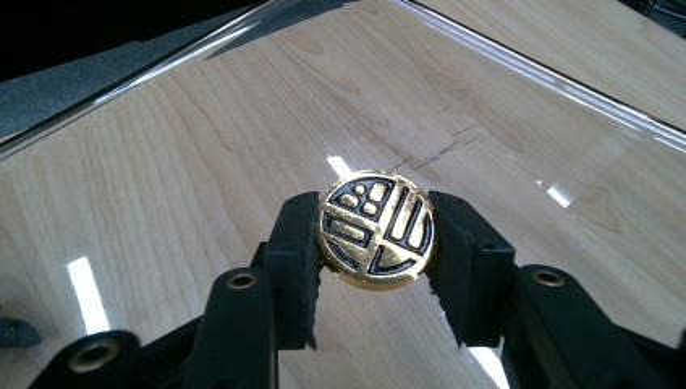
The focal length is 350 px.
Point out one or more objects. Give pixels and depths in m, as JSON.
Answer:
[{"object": "round gold-and-black coin", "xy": [377, 229], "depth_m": 0.091}]

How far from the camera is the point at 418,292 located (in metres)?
0.176

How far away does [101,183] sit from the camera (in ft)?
0.676

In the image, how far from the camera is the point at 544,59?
0.261 m

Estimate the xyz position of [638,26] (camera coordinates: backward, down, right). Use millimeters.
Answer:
(-279, -135, 237)

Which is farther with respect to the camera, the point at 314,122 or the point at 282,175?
the point at 314,122

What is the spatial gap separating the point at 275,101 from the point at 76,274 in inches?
5.96

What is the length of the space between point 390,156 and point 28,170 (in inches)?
8.67

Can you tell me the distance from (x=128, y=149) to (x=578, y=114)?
29.4cm

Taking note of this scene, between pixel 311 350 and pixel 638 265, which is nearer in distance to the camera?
pixel 311 350

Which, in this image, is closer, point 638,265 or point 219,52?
point 638,265

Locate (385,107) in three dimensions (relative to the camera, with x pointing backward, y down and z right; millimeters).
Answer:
(-237, -59, 30)

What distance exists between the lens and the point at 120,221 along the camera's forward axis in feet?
0.635

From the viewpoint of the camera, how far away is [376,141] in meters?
0.222

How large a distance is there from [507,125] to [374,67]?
100 millimetres

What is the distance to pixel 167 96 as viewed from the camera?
0.792 ft

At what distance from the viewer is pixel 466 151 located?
0.718ft

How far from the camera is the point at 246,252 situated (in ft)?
0.603
